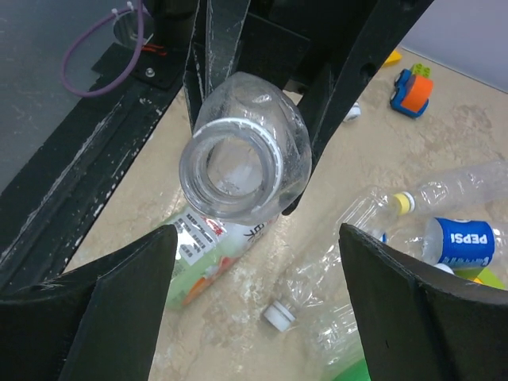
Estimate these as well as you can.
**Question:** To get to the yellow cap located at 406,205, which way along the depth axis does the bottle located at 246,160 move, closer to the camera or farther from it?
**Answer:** Farther

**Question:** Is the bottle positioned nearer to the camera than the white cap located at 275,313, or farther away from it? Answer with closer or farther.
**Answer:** Closer

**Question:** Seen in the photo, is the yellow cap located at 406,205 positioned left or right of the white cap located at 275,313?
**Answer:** Right

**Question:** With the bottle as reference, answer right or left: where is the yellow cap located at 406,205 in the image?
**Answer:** Right

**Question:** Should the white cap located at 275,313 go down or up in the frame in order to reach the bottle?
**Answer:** Up

